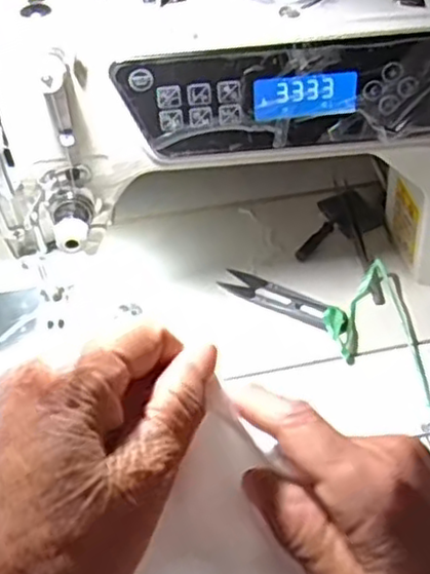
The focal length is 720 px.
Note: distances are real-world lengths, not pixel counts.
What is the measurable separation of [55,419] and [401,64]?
260 millimetres

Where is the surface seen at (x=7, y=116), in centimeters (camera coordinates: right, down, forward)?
(-10.8, -8.9, 37.8)

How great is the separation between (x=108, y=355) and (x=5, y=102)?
19.1 centimetres

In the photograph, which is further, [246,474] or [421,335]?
[421,335]

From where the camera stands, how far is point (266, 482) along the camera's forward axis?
0.287 meters

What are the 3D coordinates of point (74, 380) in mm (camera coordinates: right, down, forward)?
(-43, 28, 230)

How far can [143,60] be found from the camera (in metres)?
0.354

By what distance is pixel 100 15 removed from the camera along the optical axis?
0.370 meters

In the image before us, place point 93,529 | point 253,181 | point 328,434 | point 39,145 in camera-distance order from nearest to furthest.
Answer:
point 93,529
point 328,434
point 39,145
point 253,181

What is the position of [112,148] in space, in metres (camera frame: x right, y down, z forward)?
(-0.056, -0.076, 0.392)

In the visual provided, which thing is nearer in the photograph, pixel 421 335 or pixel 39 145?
pixel 39 145

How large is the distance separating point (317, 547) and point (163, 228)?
33.8 cm

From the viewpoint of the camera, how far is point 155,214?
0.584 meters

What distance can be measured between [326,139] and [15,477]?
0.254 metres

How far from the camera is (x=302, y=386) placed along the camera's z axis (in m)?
0.471

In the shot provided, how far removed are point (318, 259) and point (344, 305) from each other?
5.2 cm

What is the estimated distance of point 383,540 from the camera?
25.7 cm

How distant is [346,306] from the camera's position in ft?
1.636

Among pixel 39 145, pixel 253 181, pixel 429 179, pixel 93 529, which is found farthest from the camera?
pixel 253 181

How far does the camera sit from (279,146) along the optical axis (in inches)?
15.60

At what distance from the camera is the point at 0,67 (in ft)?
1.176

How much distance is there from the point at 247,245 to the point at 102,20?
23.2 centimetres

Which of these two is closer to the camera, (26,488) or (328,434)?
(26,488)
